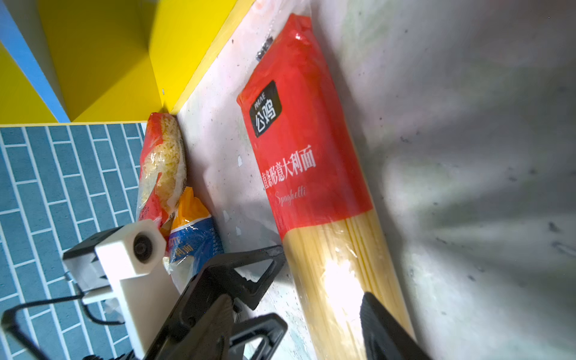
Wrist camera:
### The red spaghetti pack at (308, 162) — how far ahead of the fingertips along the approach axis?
49 millimeters

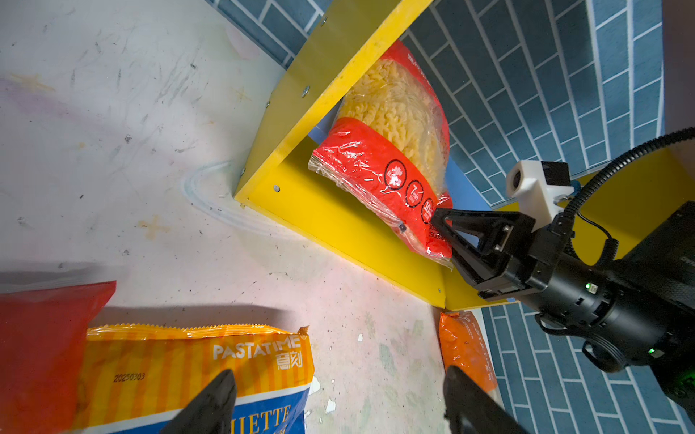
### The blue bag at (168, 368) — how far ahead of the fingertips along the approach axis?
58 millimeters

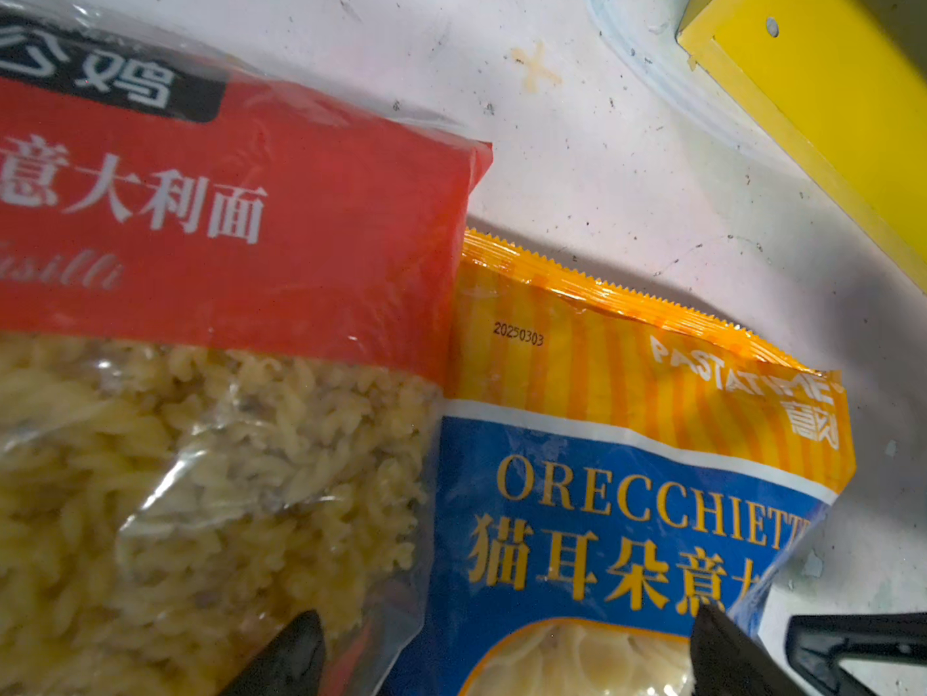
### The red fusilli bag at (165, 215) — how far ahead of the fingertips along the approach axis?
33 millimeters

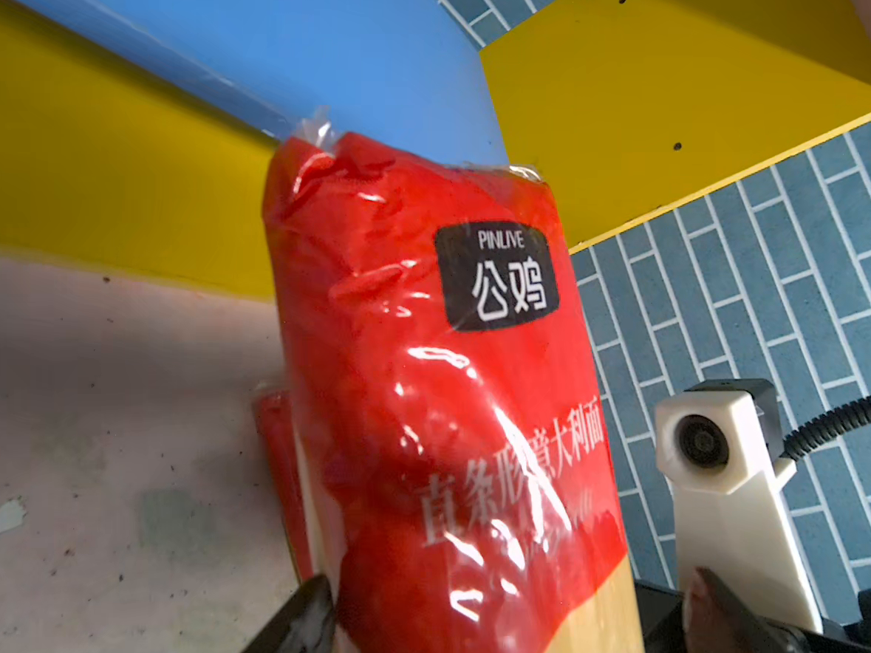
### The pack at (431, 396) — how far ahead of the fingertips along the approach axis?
15 millimeters

